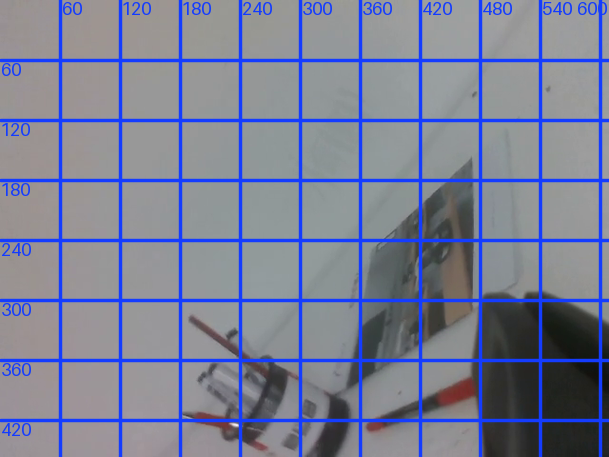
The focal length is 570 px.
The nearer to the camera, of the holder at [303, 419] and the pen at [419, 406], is the pen.
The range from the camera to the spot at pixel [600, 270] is 346 mm.
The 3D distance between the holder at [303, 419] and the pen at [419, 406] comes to 121 mm.
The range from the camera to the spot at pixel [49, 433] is 1011 mm.
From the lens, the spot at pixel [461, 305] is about 461 mm away.
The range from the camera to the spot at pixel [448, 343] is 450 mm.
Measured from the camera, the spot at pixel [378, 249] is 683 mm away.
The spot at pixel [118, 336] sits 915 mm from the camera.
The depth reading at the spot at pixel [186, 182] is 792 mm.
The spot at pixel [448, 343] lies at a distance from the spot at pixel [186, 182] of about 464 mm.
